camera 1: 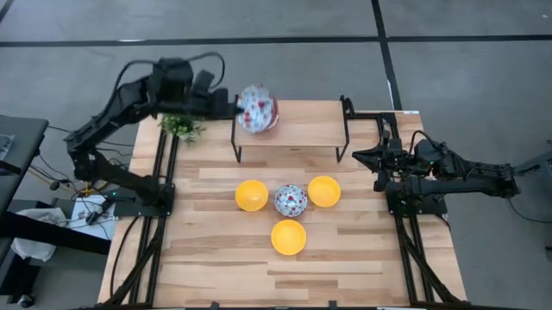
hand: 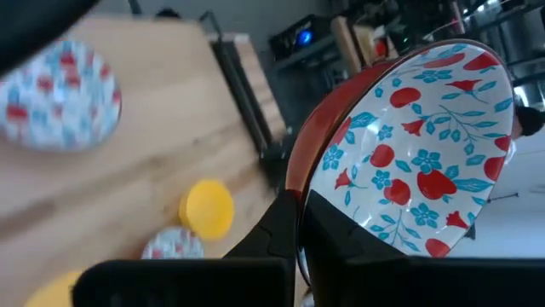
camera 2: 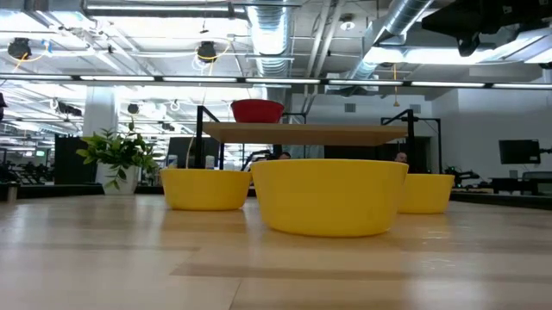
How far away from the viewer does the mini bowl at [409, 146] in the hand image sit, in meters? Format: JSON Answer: {"answer_m": 0.155}
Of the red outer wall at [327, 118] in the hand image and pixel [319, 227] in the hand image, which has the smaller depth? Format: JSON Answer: {"answer": "pixel [319, 227] in the hand image"}
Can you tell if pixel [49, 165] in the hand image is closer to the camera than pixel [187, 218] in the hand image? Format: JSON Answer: {"answer": true}
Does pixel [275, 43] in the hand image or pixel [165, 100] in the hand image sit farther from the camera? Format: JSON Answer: {"answer": "pixel [275, 43] in the hand image"}
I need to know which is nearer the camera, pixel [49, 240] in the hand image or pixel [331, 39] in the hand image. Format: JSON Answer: {"answer": "pixel [49, 240] in the hand image"}
